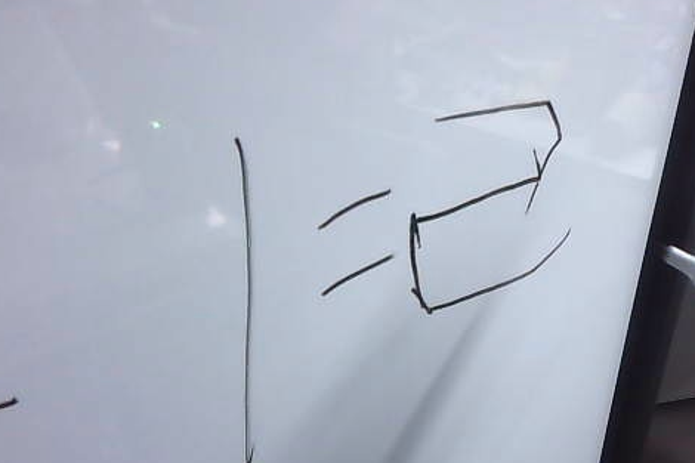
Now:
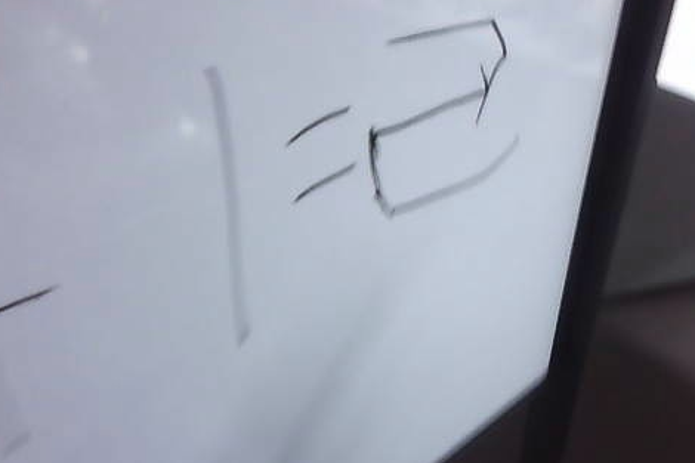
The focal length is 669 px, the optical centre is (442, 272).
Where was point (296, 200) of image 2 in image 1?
[324, 294]
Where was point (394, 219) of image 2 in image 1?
[431, 319]
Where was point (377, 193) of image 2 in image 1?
[415, 287]
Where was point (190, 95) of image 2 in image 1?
[208, 168]
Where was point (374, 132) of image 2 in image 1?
[417, 218]
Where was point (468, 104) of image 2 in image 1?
[518, 191]
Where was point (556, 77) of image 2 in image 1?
[611, 168]
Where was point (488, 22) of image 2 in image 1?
[544, 104]
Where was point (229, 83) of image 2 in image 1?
[255, 157]
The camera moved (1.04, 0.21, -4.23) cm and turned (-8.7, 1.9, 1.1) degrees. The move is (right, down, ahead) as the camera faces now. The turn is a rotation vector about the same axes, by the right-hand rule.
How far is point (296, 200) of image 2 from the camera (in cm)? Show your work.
Match in image 1: (324, 294)
Lens distortion: small
With the camera's turn undone = (324, 294) rotated by (8.7, -1.9, -1.1) degrees = (300, 194)
Parallax in y = 194 - 200 = -6 px, too small to triangulate
Estimated depth ≈ 28.9 cm
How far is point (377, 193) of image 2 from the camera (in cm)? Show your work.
Match in image 1: (415, 287)
Lens distortion: small
With the camera's turn undone = (415, 287) rotated by (8.7, -1.9, -1.1) degrees = (392, 186)
Parallax in x = 392 - 377 = 15 px
Pixels from centre = 392 - 442 = -50 px
Depth = (focal length · move right - pixels from centre · move ahead) / parallax = (669 · 1.04 - (-50) · (-4.23)) / 15 = (695.76 - 211.5) / 15 = 484.26 / 15 = 32.3 cm
